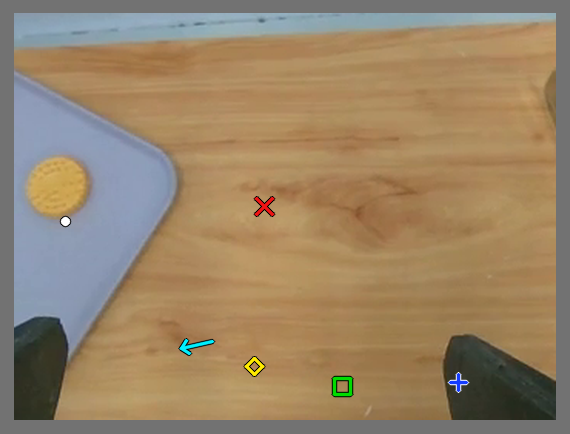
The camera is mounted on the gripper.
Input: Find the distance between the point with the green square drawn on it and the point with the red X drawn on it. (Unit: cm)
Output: about 14.2 cm
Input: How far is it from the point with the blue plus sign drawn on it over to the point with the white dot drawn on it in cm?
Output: about 41.4 cm
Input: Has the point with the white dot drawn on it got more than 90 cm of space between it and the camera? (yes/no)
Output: no
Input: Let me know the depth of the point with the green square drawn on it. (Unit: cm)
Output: about 44.7 cm
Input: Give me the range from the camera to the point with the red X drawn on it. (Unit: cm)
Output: about 49.4 cm
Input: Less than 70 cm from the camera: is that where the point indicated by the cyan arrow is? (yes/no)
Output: yes
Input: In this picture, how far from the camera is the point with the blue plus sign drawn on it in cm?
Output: about 13.9 cm
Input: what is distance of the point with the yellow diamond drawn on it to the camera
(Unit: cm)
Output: about 45.5 cm
